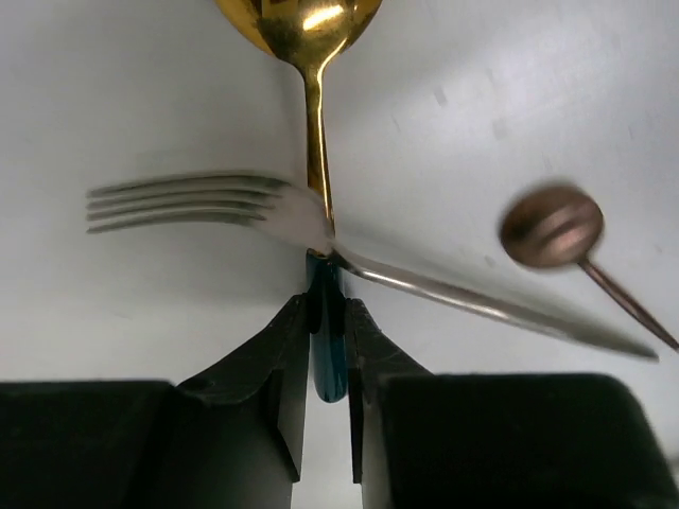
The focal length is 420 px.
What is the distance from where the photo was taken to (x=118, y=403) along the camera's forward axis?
0.033 m

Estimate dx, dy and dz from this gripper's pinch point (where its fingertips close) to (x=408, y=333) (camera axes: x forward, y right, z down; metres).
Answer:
(0.016, 0.032, 0.013)

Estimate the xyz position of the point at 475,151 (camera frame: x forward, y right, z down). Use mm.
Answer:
(116, 37, -31)

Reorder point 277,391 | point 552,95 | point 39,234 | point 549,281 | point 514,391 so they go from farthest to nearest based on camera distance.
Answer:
point 549,281 → point 39,234 → point 552,95 → point 277,391 → point 514,391

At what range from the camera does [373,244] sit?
0.446 ft

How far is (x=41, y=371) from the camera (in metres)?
0.173

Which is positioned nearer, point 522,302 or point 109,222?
point 109,222

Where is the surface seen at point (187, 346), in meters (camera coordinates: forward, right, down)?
(0.166, -0.062, 0.034)

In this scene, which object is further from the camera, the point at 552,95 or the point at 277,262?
the point at 277,262

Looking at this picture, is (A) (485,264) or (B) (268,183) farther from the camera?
(A) (485,264)

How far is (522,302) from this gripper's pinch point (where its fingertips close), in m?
0.075

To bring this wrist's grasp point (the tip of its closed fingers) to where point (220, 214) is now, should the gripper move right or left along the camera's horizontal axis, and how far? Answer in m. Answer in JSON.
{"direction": "left", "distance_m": 0.031}

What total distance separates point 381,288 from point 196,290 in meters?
0.065

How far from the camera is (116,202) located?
0.122 metres

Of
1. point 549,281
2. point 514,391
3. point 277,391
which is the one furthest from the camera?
point 549,281

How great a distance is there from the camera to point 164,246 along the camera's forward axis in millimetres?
133

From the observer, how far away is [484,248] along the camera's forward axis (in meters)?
0.139

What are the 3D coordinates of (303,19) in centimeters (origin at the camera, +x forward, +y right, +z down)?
(8.9, -0.8, -5.2)

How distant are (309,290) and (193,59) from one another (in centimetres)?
7.3

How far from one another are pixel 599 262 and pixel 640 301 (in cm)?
3.2

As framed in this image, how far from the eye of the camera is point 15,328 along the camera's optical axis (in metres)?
0.155

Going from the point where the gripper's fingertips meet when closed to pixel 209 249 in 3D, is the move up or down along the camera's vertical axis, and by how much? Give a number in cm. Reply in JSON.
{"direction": "up", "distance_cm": 2.0}

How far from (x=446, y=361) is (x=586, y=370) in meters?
0.074

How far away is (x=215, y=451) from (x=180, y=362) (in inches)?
5.27

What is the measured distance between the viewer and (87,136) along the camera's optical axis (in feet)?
0.355

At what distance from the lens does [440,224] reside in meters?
0.132
